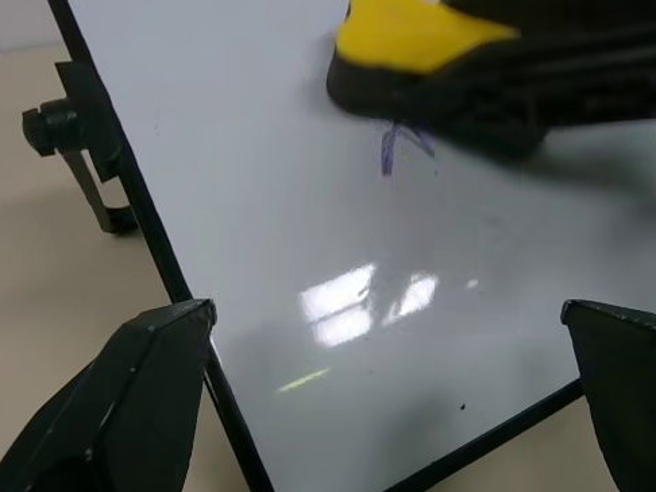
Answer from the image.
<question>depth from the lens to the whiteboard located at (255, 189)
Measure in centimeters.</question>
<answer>14.8</answer>
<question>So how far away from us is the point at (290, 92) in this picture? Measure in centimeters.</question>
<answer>16.3</answer>
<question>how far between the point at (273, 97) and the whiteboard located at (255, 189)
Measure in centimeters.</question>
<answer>3.2</answer>
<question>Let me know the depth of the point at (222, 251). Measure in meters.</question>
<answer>0.139</answer>
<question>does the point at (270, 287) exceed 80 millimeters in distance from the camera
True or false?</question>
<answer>True</answer>
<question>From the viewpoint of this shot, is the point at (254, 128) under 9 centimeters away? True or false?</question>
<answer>False</answer>
